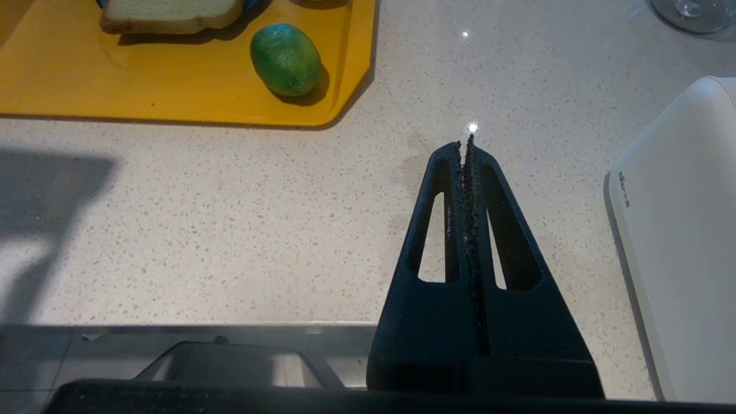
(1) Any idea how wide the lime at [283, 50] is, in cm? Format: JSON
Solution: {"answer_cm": 6.2}
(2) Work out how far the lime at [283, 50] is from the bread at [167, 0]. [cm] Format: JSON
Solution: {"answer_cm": 17.2}
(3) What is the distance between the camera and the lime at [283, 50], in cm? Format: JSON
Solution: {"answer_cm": 38.9}
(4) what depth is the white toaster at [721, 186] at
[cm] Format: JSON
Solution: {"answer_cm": 25.3}
